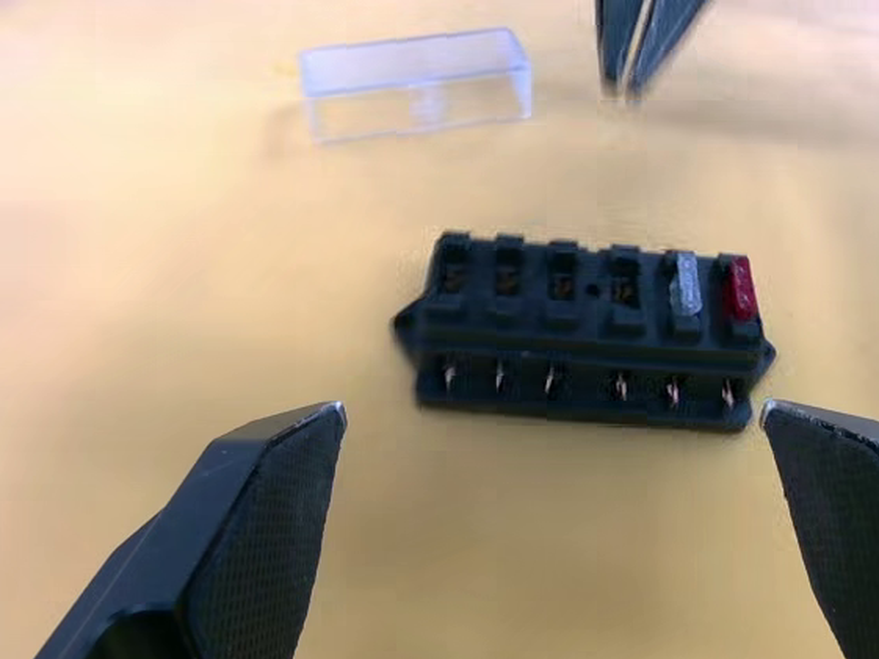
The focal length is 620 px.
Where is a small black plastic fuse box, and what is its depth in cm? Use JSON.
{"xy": [553, 329], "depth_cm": 16.3}
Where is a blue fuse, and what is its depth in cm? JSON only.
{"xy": [687, 293], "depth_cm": 16.4}
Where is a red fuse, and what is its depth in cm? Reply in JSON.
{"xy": [738, 293], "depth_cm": 16.3}
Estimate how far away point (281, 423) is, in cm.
8.3
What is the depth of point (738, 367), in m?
0.162
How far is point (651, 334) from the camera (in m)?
0.162
